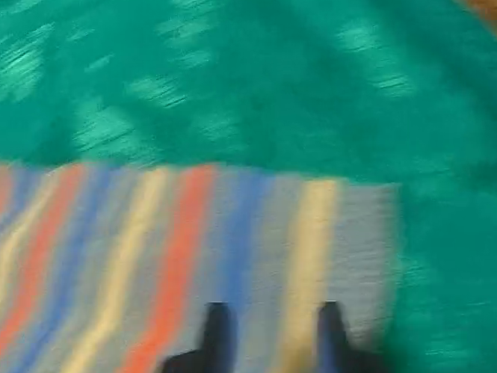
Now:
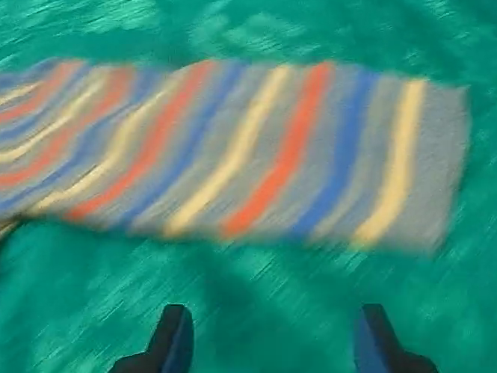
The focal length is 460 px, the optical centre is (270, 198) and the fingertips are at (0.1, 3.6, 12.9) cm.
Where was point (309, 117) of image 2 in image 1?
[187, 251]
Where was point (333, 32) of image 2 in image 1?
[224, 100]
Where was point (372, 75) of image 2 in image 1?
[262, 182]
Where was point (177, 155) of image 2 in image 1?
[52, 301]
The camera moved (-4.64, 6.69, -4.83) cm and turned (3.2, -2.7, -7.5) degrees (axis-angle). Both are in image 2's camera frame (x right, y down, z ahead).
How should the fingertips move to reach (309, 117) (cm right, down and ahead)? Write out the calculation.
In image 1: (187, 251)
Lens distortion: small
With the camera's turn undone = (187, 251) rotated by (-3.2, 2.7, 7.5) degrees = (201, 267)
Parallax in y = 267 - 117 = 150 px
Pixels from centre = 267 - 198 = 69 px
Depth = (focal length * move down - pixels from centre * move ahead) / parallax = (460 * 6.69 - 69 * (-4.83)) / 150 = (3077.4 - (-333.27)) / 150 = 3410.67 / 150 = 22.7 cm
Right of the camera = (x - centre x) * depth / focal length = (309 - 270) * 22.7 / 460 = 1.9 cm
Down from the camera = (y - centre y) * depth / focal length = (117 - 198) * 22.7 / 460 = -4.0 cm
Offset = (right, down, depth) - fingertips = (1.9, -4.0, 22.7) - (0.1, 3.6, 12.9) = (1.8, -7.6, 9.8) cm
Is that point where the fingertips would close? no
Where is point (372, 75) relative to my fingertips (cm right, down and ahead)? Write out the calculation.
In image 1: (262, 182)
Lens distortion: small
With the camera's turn undone = (262, 182) rotated by (-3.2, 2.7, 7.5) degrees = (284, 208)
Parallax in y = 208 - 75 = 133 px
Pixels from centre = 208 - 198 = 10 px
Depth = (focal length * move down - pixels from centre * move ahead) / parallax = (460 * 6.69 - 10 * (-4.83)) / 133 = (3077.4 - (-48.3)) / 133 = 3125.7 / 133 = 23.5 cm
Right of the camera ~ 5.5 cm
Down from the camera ~ -6.6 cm
Offset = (right, down, depth) - fingertips = (5.5, -6.6, 23.5) - (0.1, 3.6, 12.9) = (5.4, -10.2, 10.6) cm
Is that point where the fingertips would close? no
